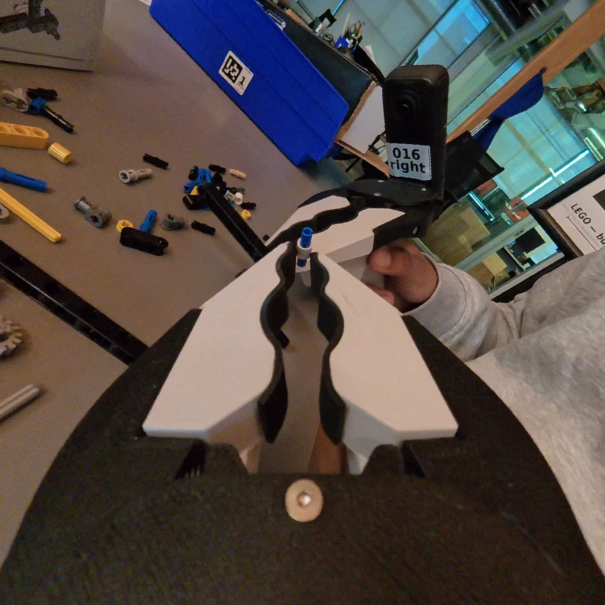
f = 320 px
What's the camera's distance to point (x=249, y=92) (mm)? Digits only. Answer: 398
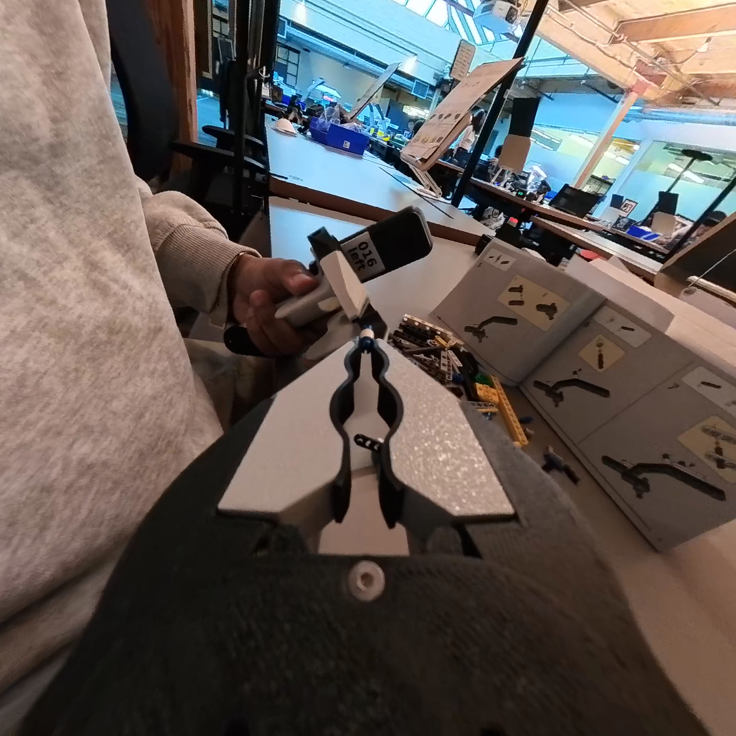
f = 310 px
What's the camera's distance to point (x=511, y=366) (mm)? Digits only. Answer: 352
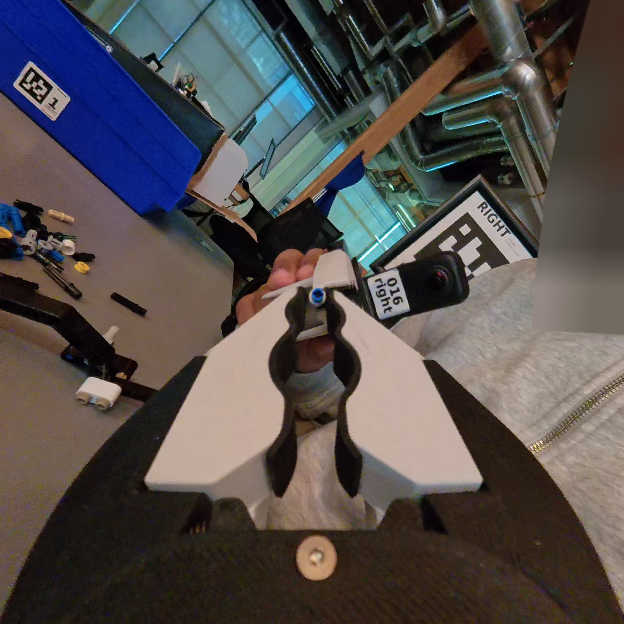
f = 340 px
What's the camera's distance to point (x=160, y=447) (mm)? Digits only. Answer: 70
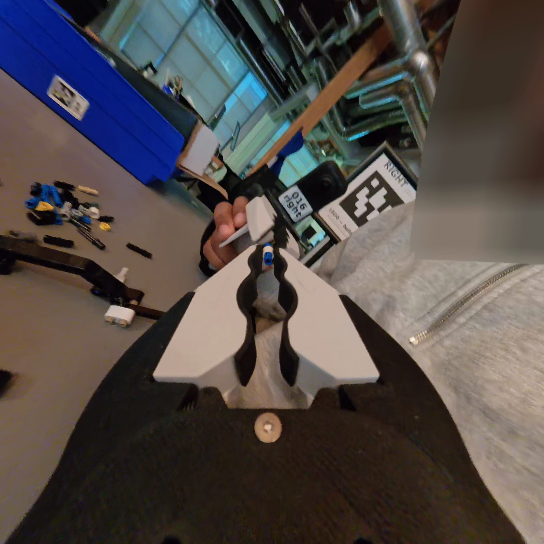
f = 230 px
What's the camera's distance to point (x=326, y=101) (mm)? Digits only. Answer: 2520
